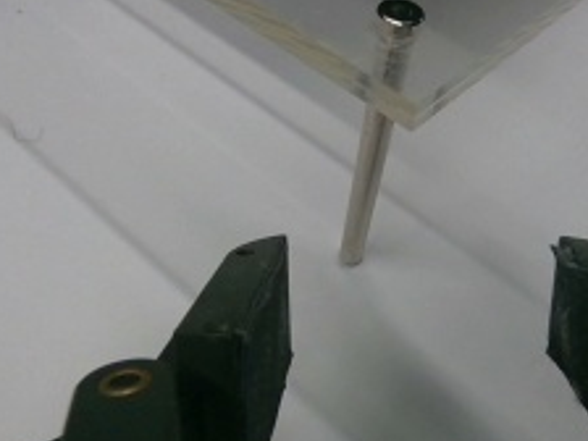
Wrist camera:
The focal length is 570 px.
I'm wondering how far the point at (229, 353) is from the point at (318, 232). In meters, please. Round it. Number only. -> 0.09
Work out how far the point at (282, 114) is from the camera's viewpoint. In meters, please. Round it. Number only. -> 0.17
Is the point at (395, 245) more in the foreground than the point at (213, 318)? -> No
What's the distance to the point at (305, 195) from the camera position? In meters, please. Round it. Number only. -> 0.16
Not the pixel distance, the real one: how far is the point at (305, 195) from the point at (282, 114)? In meters, please. Round it. Number only. -> 0.03
What's the distance to the point at (229, 353) from the camera position? In meters, please. Round it. Number only. -> 0.07
